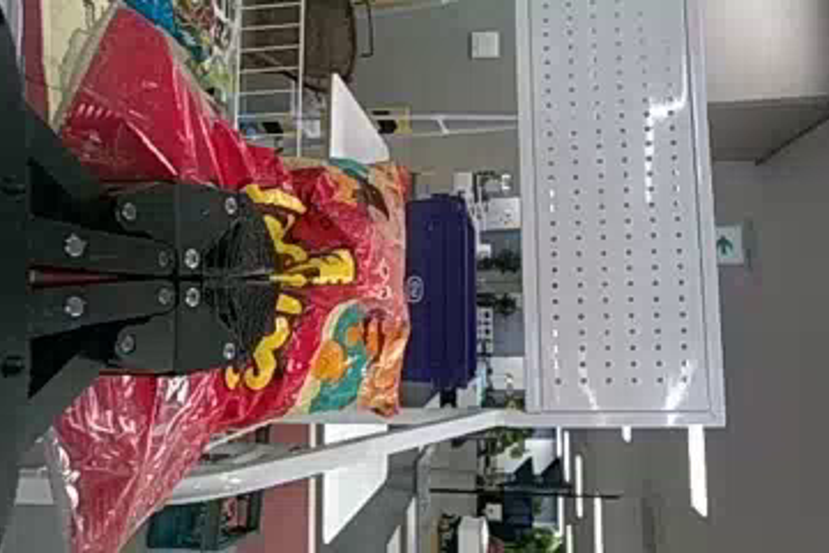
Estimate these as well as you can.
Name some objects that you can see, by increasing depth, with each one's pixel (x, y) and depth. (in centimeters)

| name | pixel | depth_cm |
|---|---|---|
| white perforated metal panel | [622, 302] | 49.9 |
| dark blue box | [440, 263] | 139.2 |
| green exit sign | [728, 238] | 296.8 |
| green potted plant | [512, 441] | 831.2 |

